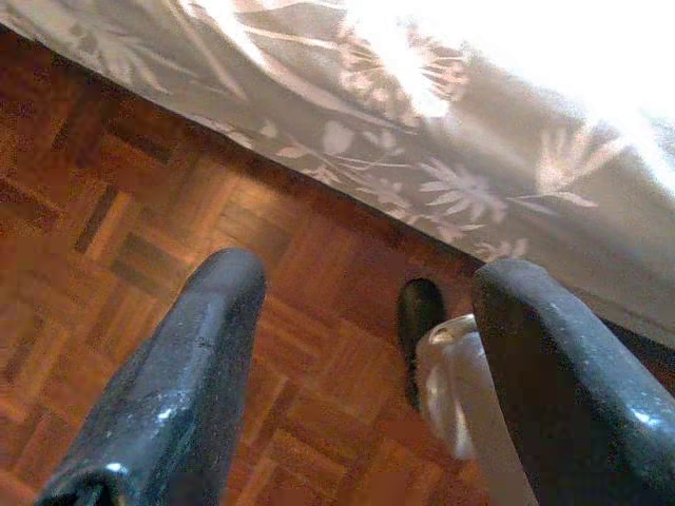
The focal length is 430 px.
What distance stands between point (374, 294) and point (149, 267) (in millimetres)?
383

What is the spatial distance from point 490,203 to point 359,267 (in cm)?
39.5

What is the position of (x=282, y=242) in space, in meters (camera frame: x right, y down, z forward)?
(-0.088, -0.016, 0.700)

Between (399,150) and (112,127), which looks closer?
(399,150)

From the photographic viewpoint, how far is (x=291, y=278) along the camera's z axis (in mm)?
696

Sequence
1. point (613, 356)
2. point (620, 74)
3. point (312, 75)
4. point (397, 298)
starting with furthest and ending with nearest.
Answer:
point (397, 298) > point (312, 75) > point (620, 74) > point (613, 356)

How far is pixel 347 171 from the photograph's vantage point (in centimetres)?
37.5

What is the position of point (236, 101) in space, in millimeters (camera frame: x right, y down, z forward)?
(-78, -120, 335)

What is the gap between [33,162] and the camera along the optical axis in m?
0.746

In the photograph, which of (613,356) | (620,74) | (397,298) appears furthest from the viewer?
(397,298)

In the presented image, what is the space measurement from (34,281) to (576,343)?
87.7 cm

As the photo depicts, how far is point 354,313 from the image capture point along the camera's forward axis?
27.05 inches

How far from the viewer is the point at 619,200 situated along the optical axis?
0.819ft

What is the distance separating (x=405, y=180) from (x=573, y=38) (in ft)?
0.466

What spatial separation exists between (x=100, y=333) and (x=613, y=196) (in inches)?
29.90

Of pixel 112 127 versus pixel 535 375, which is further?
pixel 112 127

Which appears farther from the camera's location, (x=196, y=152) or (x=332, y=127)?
(x=196, y=152)

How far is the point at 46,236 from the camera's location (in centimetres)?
73.9

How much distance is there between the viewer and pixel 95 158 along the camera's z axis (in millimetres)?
737

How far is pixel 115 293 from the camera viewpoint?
72.4 centimetres

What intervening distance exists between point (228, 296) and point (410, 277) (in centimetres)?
62.2

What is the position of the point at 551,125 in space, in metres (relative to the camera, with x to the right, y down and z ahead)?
(0.126, -0.074, 0.245)

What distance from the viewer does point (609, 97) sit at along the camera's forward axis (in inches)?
9.19
